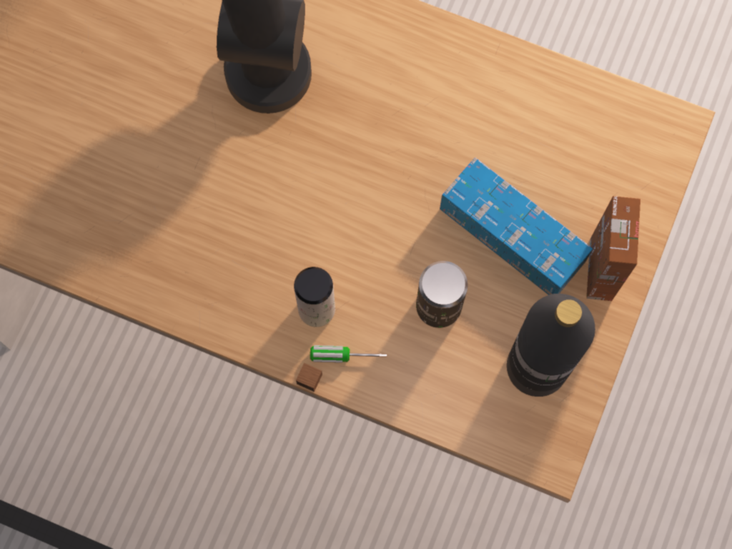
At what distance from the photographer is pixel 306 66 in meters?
2.009

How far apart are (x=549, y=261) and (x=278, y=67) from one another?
467mm

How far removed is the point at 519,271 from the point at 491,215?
0.325 ft

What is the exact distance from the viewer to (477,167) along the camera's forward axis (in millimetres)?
1934

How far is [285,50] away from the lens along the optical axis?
1.860 m

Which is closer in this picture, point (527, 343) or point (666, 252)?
point (527, 343)

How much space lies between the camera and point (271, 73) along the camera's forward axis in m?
1.952

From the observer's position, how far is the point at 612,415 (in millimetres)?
2830

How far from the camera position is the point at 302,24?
1.912 meters

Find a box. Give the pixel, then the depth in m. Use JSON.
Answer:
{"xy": [613, 248], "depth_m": 1.771}

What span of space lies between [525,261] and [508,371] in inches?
6.17

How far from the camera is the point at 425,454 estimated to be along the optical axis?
280.7 cm

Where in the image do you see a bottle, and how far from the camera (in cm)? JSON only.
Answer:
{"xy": [550, 344], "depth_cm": 166.8}

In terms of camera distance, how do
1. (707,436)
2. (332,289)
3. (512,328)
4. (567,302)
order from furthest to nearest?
1. (707,436)
2. (512,328)
3. (332,289)
4. (567,302)

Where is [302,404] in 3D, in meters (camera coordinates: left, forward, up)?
(0.133, 2.836, -0.273)

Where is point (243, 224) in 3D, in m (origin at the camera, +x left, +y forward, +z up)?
(0.179, 1.978, 0.073)

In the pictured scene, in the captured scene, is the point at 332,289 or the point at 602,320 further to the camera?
the point at 602,320

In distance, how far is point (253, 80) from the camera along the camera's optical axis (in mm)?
1984

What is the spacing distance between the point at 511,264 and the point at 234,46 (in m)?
0.500
